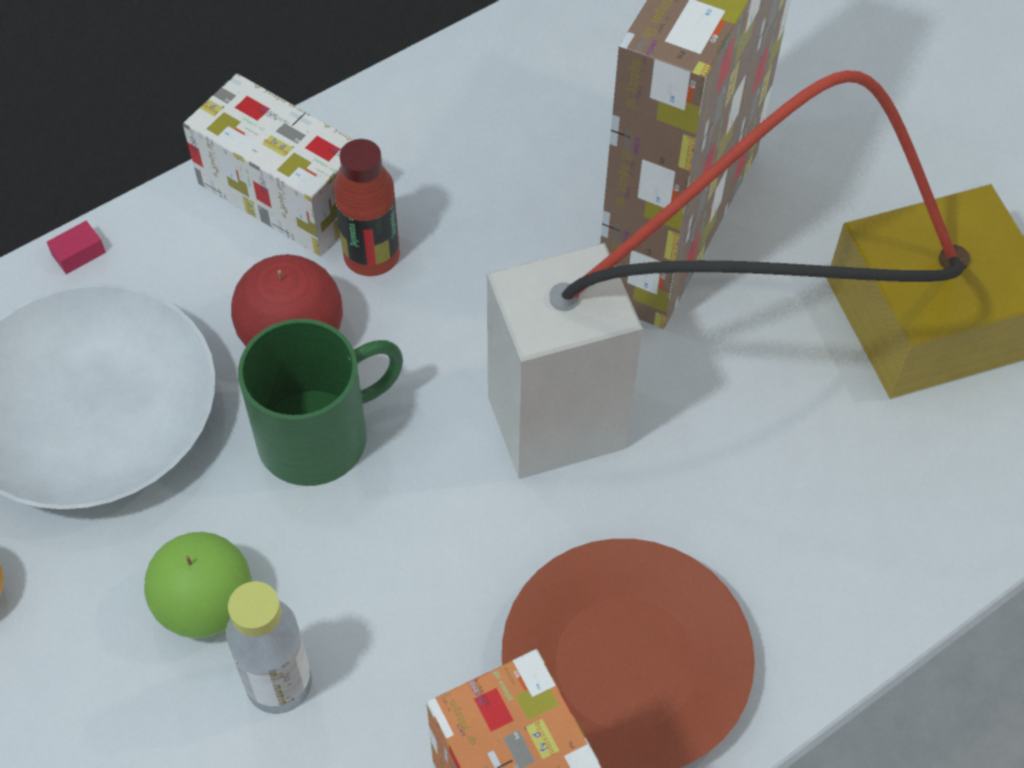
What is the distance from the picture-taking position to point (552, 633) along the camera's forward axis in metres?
1.049

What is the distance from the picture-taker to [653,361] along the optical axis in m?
1.171

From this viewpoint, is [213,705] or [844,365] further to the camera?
[844,365]

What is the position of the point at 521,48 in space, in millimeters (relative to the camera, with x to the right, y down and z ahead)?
(8, -286, 1336)

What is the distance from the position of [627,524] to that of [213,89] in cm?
86.8

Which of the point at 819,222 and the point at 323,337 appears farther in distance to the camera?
the point at 819,222

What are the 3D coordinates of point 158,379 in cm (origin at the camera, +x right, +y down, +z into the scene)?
(-26.0, -0.3, 115.3)

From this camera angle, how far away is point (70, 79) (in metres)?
1.595

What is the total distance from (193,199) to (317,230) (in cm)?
12.3

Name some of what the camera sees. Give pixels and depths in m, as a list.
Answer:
- mug [306, 384]: 1.142 m
- box [682, 128]: 0.996 m

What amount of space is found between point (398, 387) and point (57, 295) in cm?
26.0

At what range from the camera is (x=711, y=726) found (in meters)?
1.005

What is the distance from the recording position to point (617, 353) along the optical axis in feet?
3.326

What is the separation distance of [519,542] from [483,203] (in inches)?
11.80

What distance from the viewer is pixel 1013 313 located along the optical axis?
1.106 m

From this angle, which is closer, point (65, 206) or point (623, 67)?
point (623, 67)

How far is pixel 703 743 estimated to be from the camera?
3.270ft

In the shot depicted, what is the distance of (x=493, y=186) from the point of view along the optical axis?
4.124 feet
